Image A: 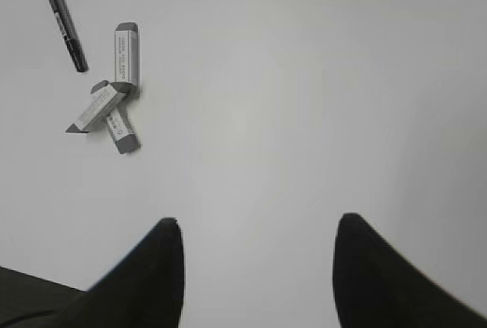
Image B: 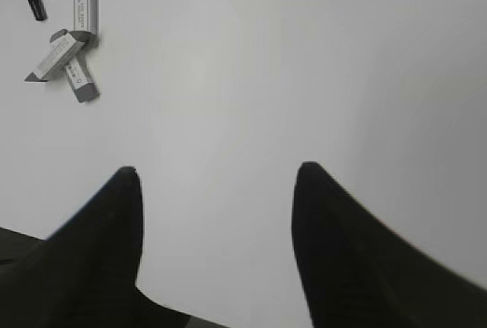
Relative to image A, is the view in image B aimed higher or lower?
lower
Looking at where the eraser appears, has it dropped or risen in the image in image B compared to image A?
risen
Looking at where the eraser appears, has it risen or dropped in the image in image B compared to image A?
risen
